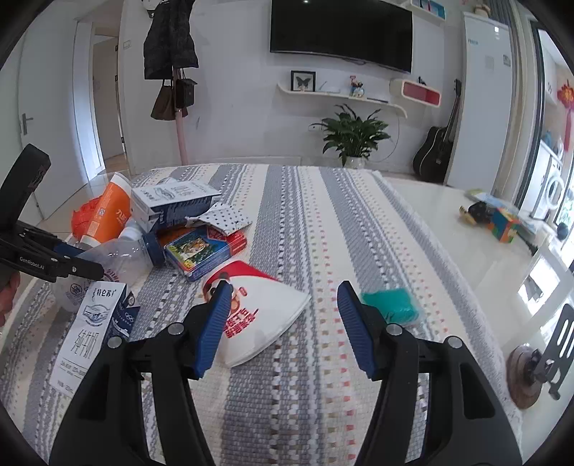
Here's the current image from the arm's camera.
- What's the as-the-crow-flies distance from pixel 270,409 to pixel 353,311? (in inches) Round it.
- 4 inches
- Which has the larger depth value, pixel 129,219 or pixel 353,311?
- pixel 129,219
- If you stretched a string from pixel 253,80 straight to pixel 450,268, how long would it be? (in inches) Round it.
- 65 inches
- Depth to pixel 224,61, please. (in inches) Round it.
- 48 inches
- depth check: pixel 270,409 vs pixel 316,254, which is farther
- pixel 316,254
